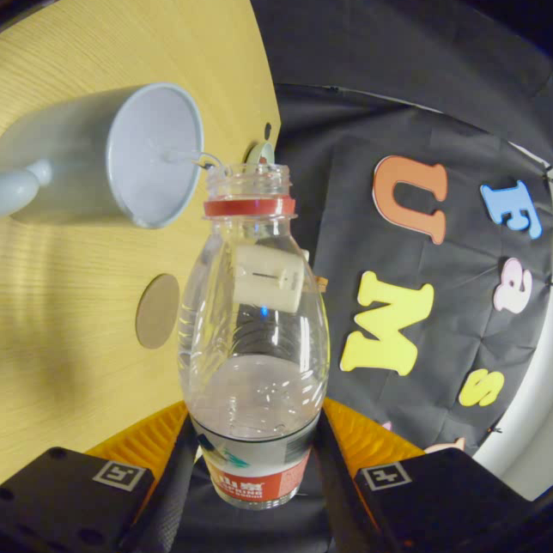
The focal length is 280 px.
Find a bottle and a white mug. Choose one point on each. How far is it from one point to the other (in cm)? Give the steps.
Bottle: at (252, 318), depth ≈ 9.3 cm
White mug: at (92, 163), depth ≈ 8.4 cm
Gap in the image plane ≈ 9.0 cm
Depth gap = 9.3 − 8.4 = 0.9 cm
Straight-line distance = √(gap in the image plane² + depth gap²) = √(9.0² + 0.9²) = 9.0 cm
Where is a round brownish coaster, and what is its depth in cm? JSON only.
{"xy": [156, 311], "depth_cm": 33.5}
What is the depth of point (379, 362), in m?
0.83
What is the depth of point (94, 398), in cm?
23.6
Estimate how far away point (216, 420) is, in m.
0.10
